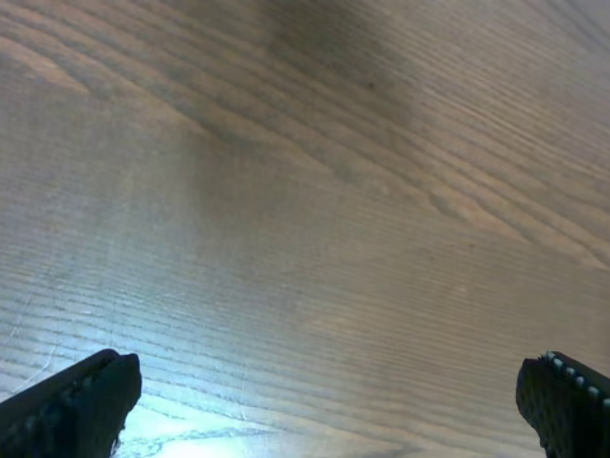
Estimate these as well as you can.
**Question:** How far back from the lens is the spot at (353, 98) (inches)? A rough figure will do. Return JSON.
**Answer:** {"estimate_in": 12}

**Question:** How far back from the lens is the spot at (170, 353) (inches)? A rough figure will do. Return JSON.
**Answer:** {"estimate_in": 11}

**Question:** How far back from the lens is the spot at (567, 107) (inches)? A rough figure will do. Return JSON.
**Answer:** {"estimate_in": 14}

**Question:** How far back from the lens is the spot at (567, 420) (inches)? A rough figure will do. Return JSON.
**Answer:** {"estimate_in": 3}

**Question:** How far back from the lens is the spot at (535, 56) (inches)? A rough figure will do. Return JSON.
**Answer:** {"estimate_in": 13}

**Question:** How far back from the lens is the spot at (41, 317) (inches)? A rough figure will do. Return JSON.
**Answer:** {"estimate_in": 10}

